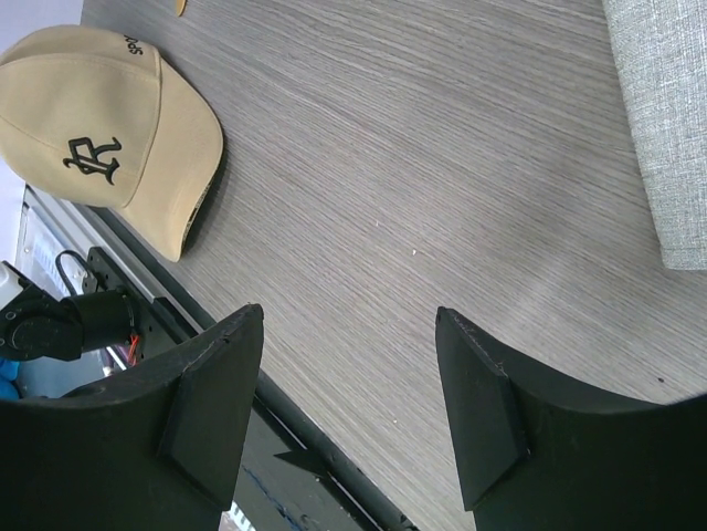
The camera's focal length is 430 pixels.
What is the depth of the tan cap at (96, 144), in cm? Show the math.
Physical size ≈ 16.7 cm
Opposite edges: (67, 199), (150, 45)
Apparent size = √((150 - 67)² + (199 - 45)²) = 175 px
Distance = focal length × physical size / apparent size = 430 × 16.7 / 175 = 41.0 cm
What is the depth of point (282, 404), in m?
0.39
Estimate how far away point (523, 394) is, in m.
0.07
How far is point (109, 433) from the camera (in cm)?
5.7
